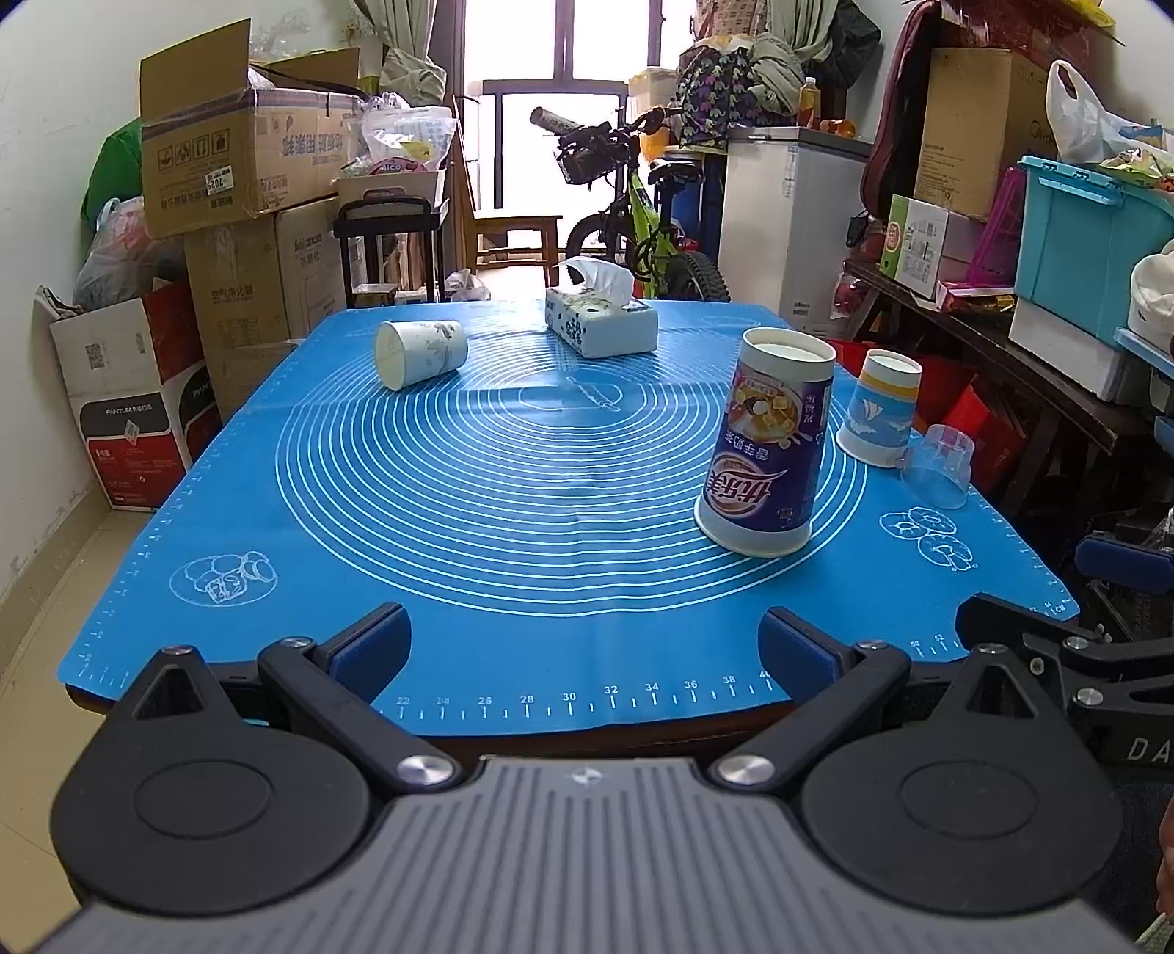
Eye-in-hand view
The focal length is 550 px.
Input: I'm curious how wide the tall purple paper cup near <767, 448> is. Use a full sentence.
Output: Measured across, the tall purple paper cup near <767, 448> comes to 6.3 cm.
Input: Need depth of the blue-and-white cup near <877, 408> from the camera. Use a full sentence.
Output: Relative to the camera, the blue-and-white cup near <877, 408> sits at a depth of 39.9 cm.
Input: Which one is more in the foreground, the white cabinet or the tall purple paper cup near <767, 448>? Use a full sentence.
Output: Of the white cabinet and the tall purple paper cup near <767, 448>, the lower depth value goes to the tall purple paper cup.
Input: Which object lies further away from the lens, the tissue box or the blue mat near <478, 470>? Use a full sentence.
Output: Between the tissue box and the blue mat, the more distant from the lens is the tissue box.
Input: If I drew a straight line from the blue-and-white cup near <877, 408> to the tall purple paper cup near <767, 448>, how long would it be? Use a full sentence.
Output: The distance of the blue-and-white cup near <877, 408> from the tall purple paper cup near <767, 448> is about 17.7 cm.
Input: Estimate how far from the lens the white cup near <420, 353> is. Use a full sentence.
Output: In this image, the depth of the white cup near <420, 353> is roughly 48.7 cm.
